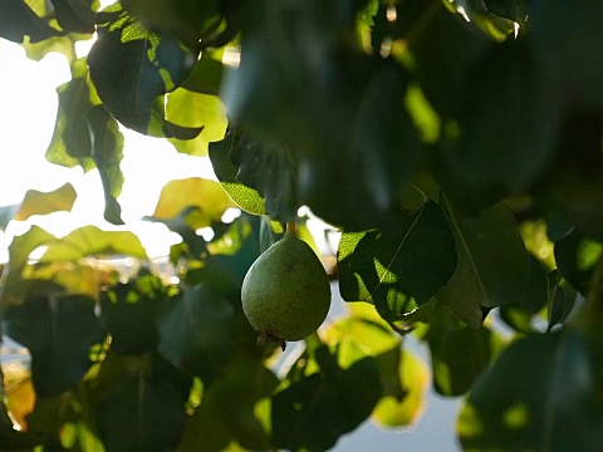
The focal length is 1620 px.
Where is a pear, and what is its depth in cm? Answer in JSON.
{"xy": [287, 291], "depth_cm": 76.6}
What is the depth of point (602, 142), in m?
0.532
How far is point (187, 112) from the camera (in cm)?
95.1
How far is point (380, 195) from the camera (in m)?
0.532
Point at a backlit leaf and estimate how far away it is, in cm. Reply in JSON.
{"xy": [398, 261], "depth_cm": 78.3}
